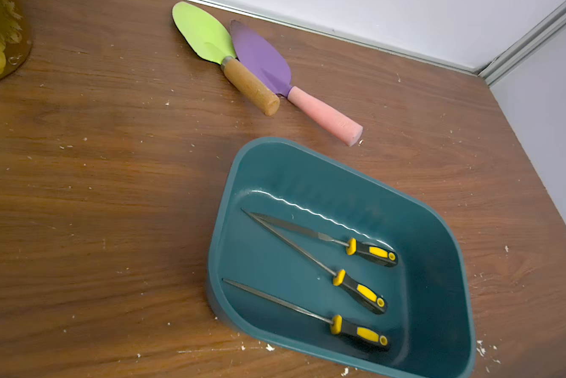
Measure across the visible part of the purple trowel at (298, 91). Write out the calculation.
True size ~ 21.0 cm
Edges: (230, 30), (354, 142)
Size in pixels = sqrt((354 - 230)**2 + (142 - 30)**2) = 167 px
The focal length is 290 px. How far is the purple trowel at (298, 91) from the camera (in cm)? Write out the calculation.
Depth = focal length * true size / size in pixels = 290 * 21.0 / 167 = 36.5 cm
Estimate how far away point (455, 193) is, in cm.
44.9
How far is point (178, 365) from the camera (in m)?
0.22
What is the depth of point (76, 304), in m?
0.22
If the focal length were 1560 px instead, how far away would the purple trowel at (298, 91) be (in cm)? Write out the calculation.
Depth = focal length * true size / size in pixels = 1560 * 21.0 / 167 = 196.2 cm
